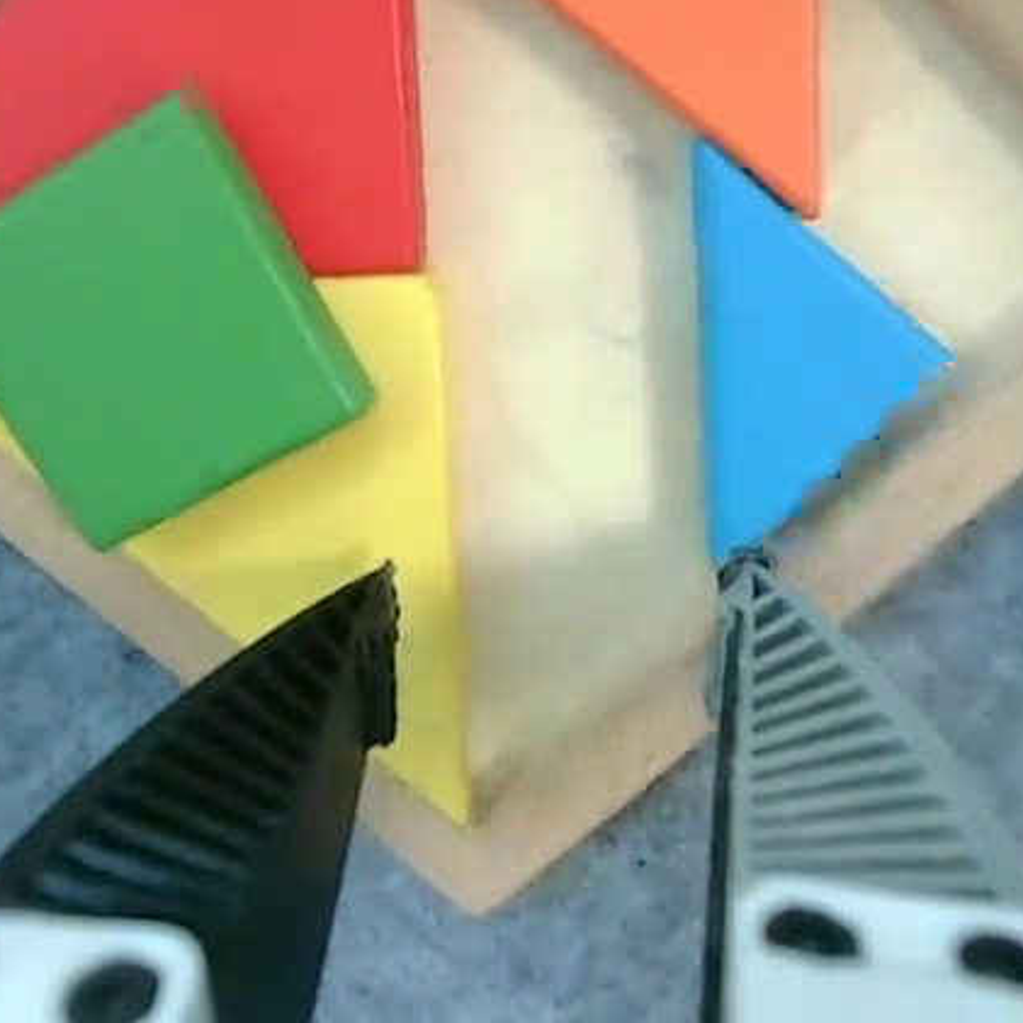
Tell me how wide the green square is. A rough figure will do. Answer in a sentence.
The width of the green square is 35 millimeters.
How much is the distance from the yellow triangle at pixel x=368, y=516 to the light blue triangle at pixel x=781, y=343? A rough figure will do. Answer in a sentence.
Measured point to point, the yellow triangle at pixel x=368, y=516 and the light blue triangle at pixel x=781, y=343 are 47 millimeters apart.
From the camera, how far is the red triangle at pixel x=188, y=27? A rough figure will do. Answer in a sentence.
The red triangle at pixel x=188, y=27 has a depth from the camera of 107 millimeters.
What depth would a depth sensor at the camera report for the light blue triangle at pixel x=781, y=343? A rough figure will do. Answer in a sentence.
From where the picture was taken, the light blue triangle at pixel x=781, y=343 is about 111 millimeters away.
How much is the distance from the red triangle at pixel x=188, y=27 to the green square at pixel x=139, y=321? A rough figure will do. Answer in a sentence.
A string stretched from the red triangle at pixel x=188, y=27 to the green square would measure 29 millimeters.
